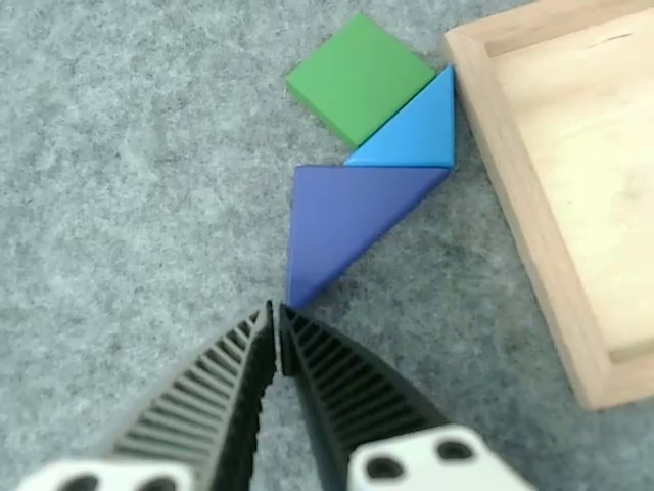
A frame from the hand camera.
Input: please estimate depth for the green square at pixel x=357, y=75
Measure in cm. A rough figure will do.
Output: 15 centimetres
Input: how far is it the light blue triangle at pixel x=420, y=133 to the dark blue triangle at pixel x=341, y=216
Measure in cm. A rough figure will do.
Output: 4 centimetres
Input: How far off is the dark blue triangle at pixel x=341, y=216 from whoever took this picture? Measure in cm. A rough figure will do.
Output: 14 centimetres
Input: What's the z-distance of the spot at pixel x=268, y=180 from the camera? Measure in cm. A rough figure will do.
Output: 15 centimetres
Input: Check which of the spot at pixel x=493, y=426 and the spot at pixel x=119, y=316 is farther from the camera.
Output: The spot at pixel x=119, y=316
Input: How far does the light blue triangle at pixel x=420, y=133 lie from the point of view of this shot? Measure in cm. A rough figure will do.
Output: 14 centimetres
Input: the depth at the spot at pixel x=423, y=362? Measure in cm. A rough figure will do.
Output: 14 centimetres
